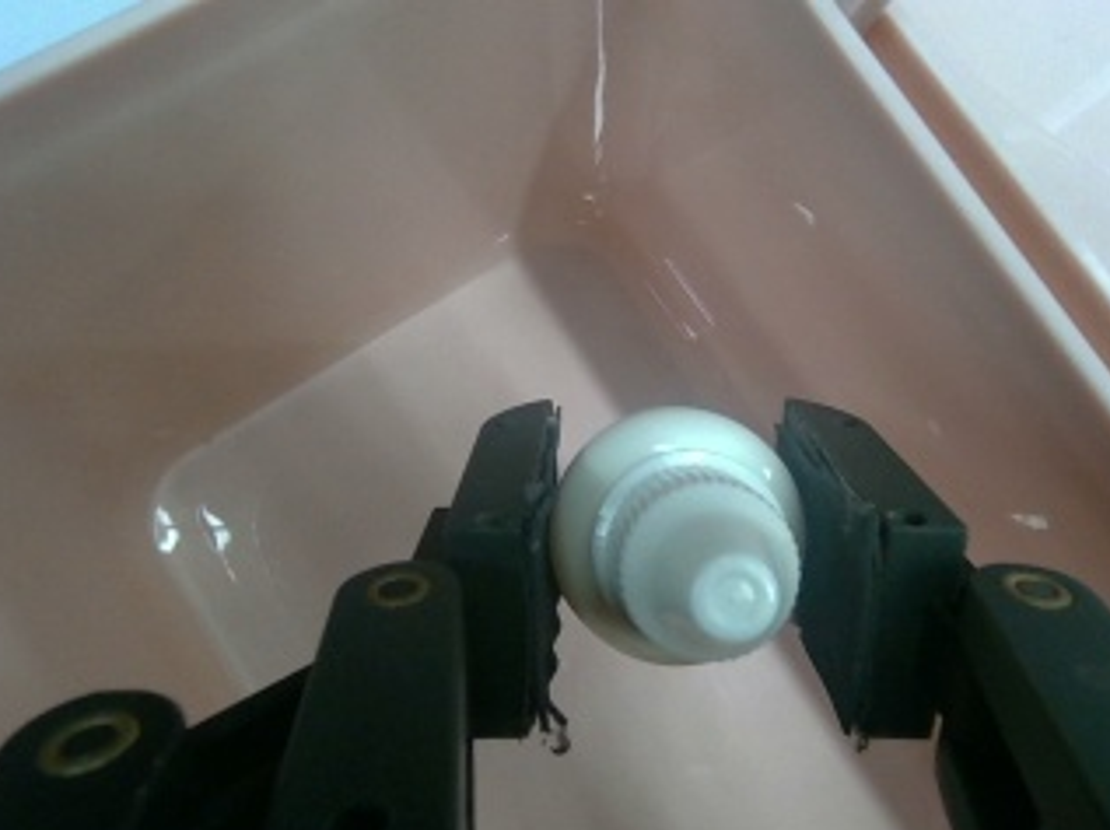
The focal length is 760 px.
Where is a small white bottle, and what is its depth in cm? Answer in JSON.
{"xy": [674, 530], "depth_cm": 7.4}
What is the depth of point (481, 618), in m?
0.074
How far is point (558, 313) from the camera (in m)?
0.214
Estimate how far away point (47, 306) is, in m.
0.118
